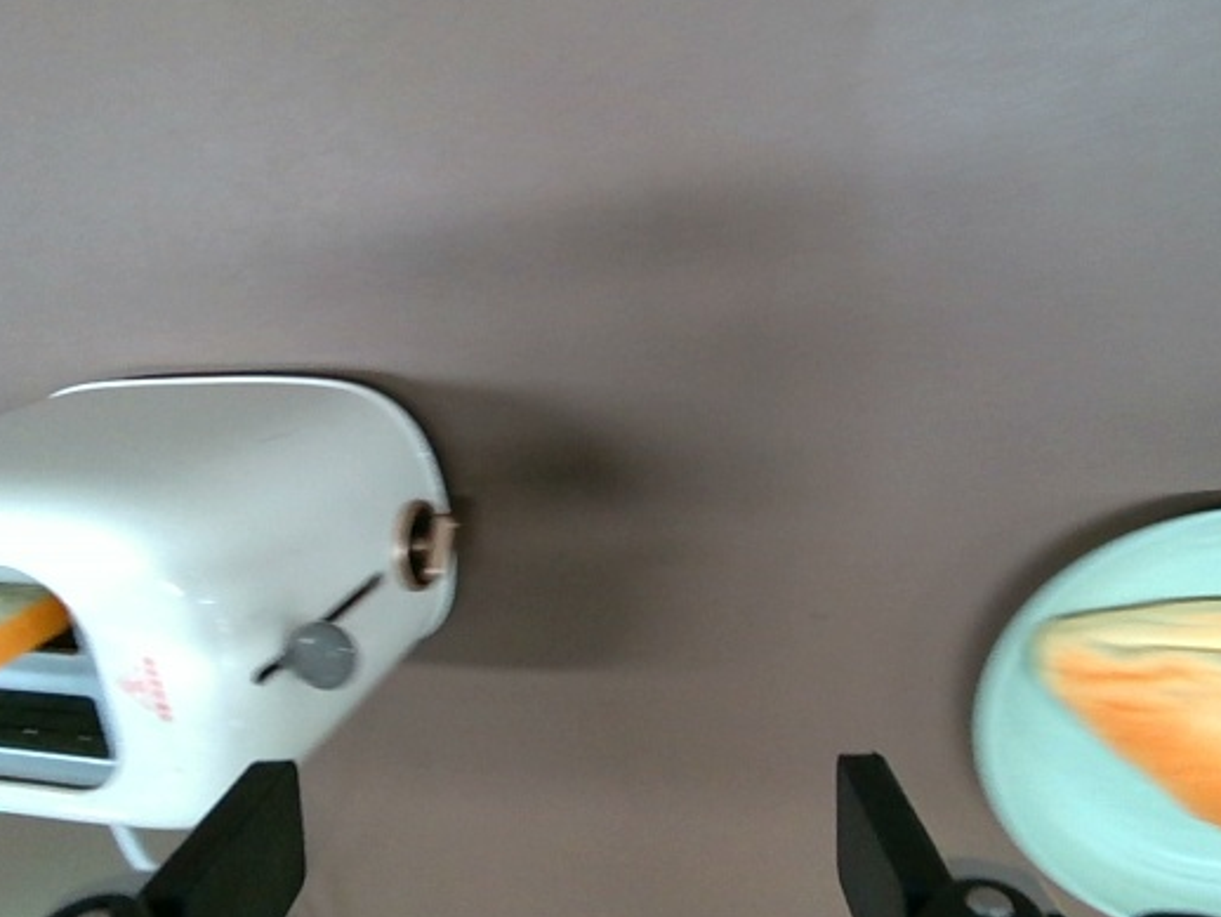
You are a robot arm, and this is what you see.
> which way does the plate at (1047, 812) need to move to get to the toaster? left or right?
left
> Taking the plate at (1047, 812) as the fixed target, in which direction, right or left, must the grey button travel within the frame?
right
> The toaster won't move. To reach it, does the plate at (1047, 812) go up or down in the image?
up
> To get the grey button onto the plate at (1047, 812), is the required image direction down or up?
down
